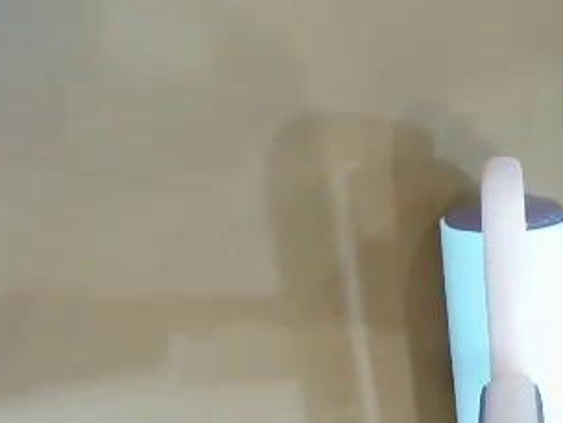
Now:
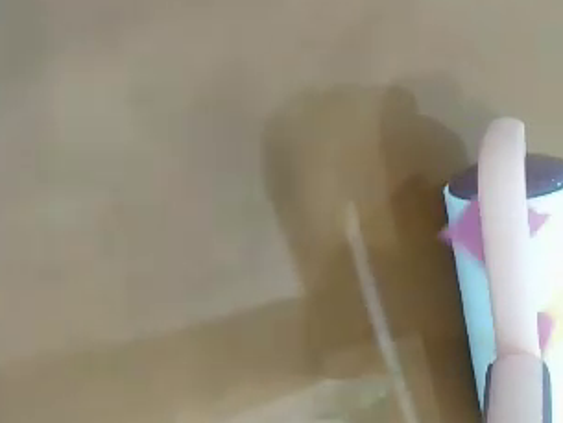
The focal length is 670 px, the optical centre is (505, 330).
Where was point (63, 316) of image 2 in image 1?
[535, 184]
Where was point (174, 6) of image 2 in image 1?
out of view
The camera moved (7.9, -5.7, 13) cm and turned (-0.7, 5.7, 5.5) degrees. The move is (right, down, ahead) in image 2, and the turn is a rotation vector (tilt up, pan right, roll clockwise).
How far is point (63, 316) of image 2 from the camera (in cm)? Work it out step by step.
In image 1: (535, 184)
Lens distortion: too large to triangulate
Depth by eye ≈ 12.7 cm
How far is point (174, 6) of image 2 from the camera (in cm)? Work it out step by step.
In image 1: out of view, so can't triangulate
Depth by eye ≈ 13.3 cm
